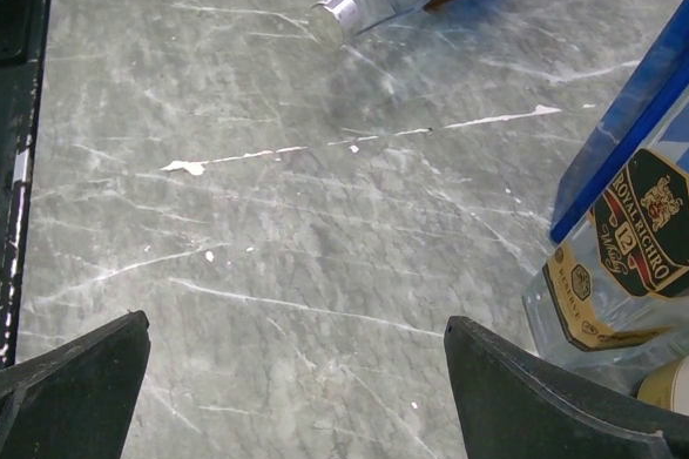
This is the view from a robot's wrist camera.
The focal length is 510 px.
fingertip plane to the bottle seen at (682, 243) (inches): 1.9
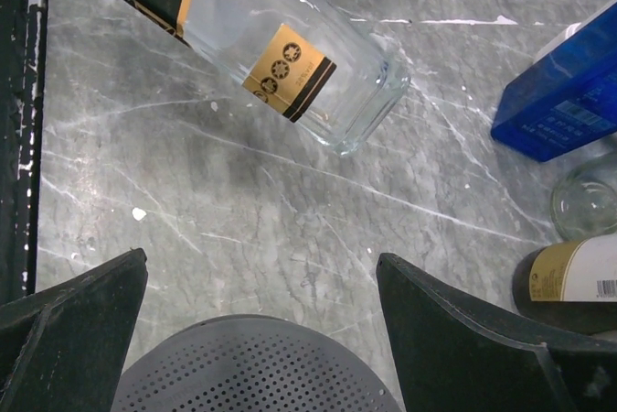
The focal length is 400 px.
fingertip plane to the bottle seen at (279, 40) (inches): 4.7
